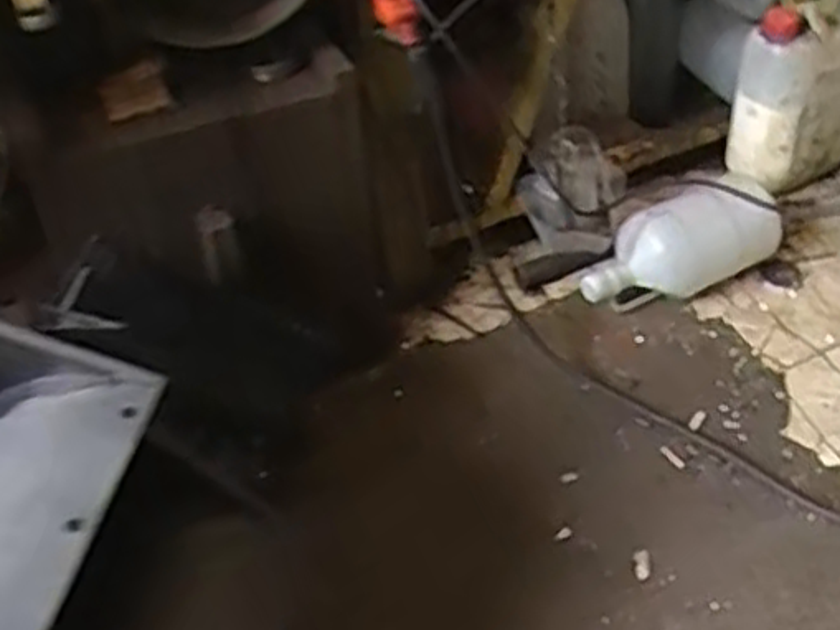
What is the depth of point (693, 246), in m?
1.266
